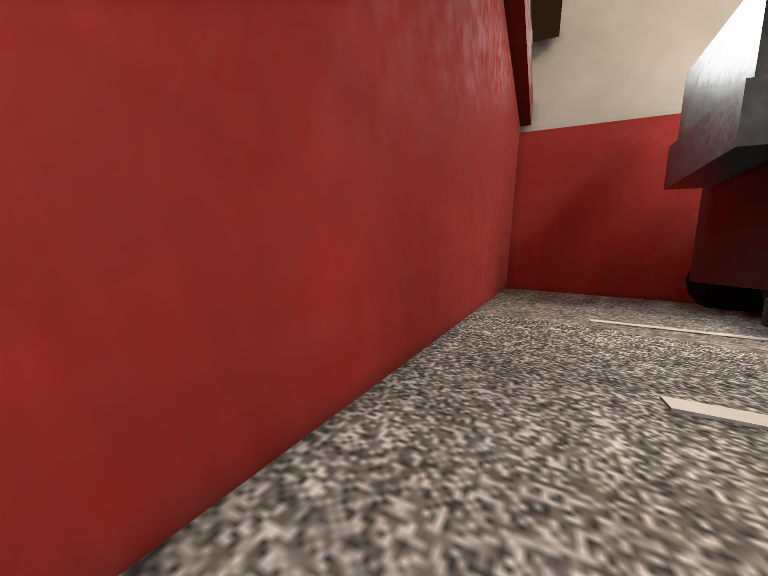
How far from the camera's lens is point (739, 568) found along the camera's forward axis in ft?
0.736

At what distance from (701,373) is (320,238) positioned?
0.829 m

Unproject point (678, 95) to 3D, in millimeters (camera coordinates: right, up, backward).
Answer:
(1953, 1276, -2066)

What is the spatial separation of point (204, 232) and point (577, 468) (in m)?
0.419

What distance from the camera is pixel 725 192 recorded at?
5.350 ft

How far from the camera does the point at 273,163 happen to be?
0.932ft

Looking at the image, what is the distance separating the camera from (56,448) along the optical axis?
168 mm

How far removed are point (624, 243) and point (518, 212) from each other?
0.758m

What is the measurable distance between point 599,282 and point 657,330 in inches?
55.00

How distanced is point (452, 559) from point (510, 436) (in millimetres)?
193

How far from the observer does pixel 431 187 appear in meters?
0.684

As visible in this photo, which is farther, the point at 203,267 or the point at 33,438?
the point at 203,267

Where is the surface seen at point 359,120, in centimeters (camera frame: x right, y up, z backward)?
(-3.2, 21.8, -40.5)

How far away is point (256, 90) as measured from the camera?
10.29 inches

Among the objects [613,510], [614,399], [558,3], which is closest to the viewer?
[613,510]

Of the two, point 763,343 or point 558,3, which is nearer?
point 763,343

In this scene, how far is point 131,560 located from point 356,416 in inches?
9.60

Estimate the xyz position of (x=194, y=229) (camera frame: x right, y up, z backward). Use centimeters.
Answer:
(-13.7, 4.2, -22.5)

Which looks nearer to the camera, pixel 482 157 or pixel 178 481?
pixel 178 481

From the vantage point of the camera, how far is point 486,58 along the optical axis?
3.589ft

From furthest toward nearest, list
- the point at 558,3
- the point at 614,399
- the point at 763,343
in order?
1. the point at 558,3
2. the point at 763,343
3. the point at 614,399

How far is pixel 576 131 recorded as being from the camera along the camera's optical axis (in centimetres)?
232.0

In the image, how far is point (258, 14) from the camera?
10.11 inches
